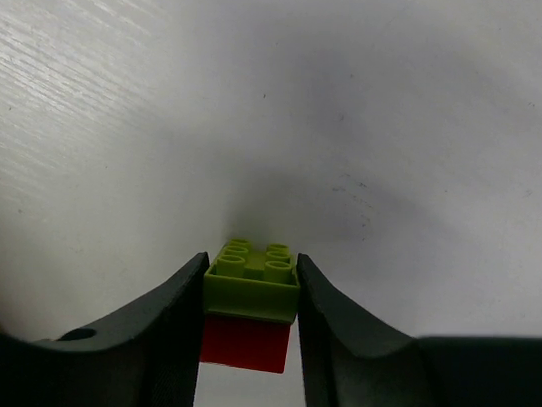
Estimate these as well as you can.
Say the depth of the surface at column 376, row 138.
15.3 centimeters
Which is closest to the camera between the surface at column 243, row 10 and the surface at column 101, row 184?
the surface at column 243, row 10
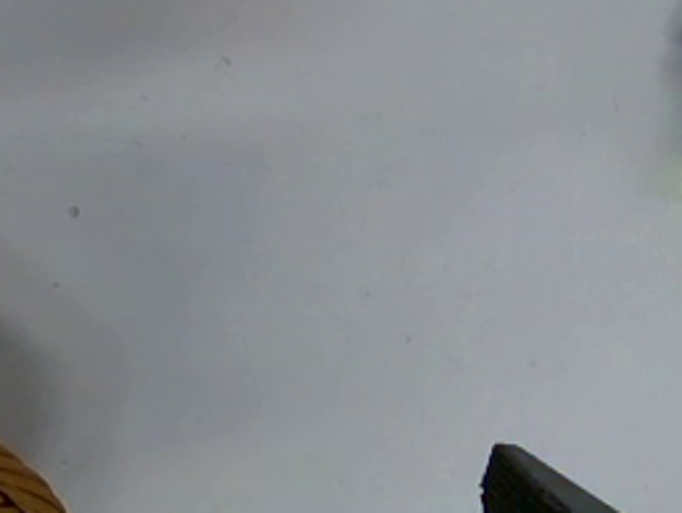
Say the depth of the surface at column 479, row 440.
40.7 centimeters
Which is closest to the camera between the surface at column 223, row 181 and the surface at column 611, row 318?
the surface at column 223, row 181
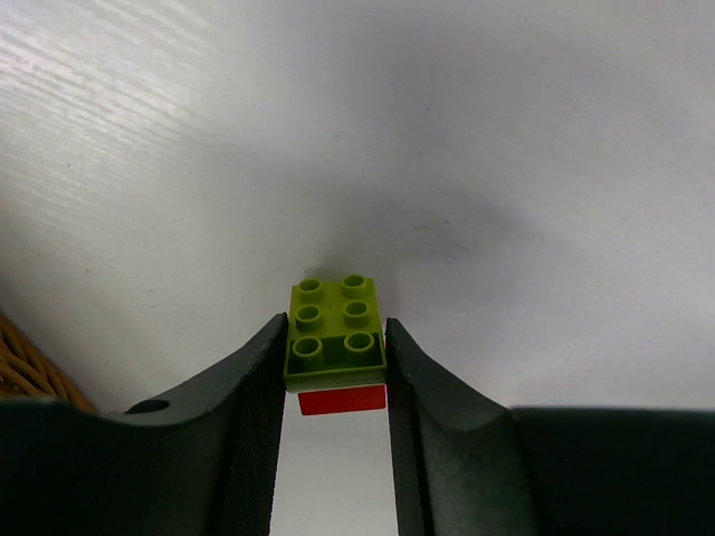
Say the depth of the surface at column 460, row 383.
8.8 centimeters
Which is closest to the camera between the surface at column 256, row 180 and the surface at column 44, row 366?
the surface at column 256, row 180
